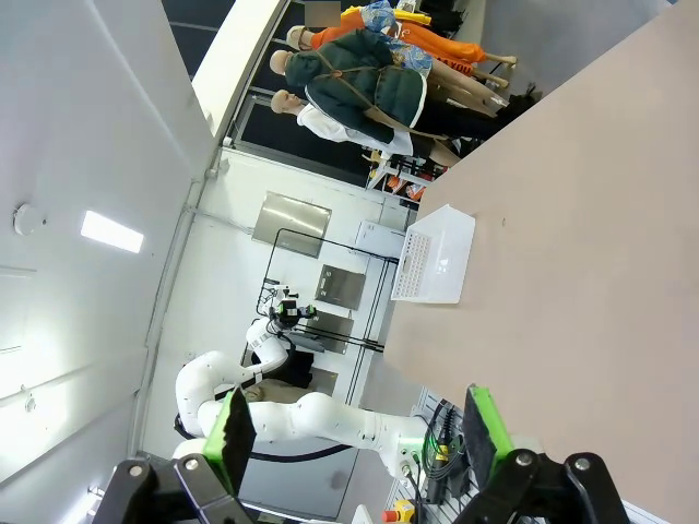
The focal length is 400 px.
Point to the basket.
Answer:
(437,257)

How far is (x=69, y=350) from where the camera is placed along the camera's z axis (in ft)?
6.77

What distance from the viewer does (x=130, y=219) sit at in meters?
2.59

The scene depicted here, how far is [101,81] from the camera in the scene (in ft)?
5.39

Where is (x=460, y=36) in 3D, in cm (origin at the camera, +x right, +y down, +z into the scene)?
(131.1, -292.4, 416.9)

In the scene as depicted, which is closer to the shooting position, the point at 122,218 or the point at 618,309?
the point at 618,309

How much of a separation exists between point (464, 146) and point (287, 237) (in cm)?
205.0

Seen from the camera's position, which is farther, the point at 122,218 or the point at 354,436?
the point at 122,218

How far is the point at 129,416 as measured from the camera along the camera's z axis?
11.119ft

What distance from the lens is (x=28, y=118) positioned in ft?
3.97

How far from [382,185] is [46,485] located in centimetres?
376.0

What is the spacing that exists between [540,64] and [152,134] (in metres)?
2.75

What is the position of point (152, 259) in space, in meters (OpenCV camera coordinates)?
(-1.779, -0.125, 3.189)

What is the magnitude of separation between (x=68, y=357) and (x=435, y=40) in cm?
333.8

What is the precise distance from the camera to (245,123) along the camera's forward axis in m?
4.16

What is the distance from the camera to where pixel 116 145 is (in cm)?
207.0

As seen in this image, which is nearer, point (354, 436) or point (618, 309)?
point (618, 309)

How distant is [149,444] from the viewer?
368.4 cm
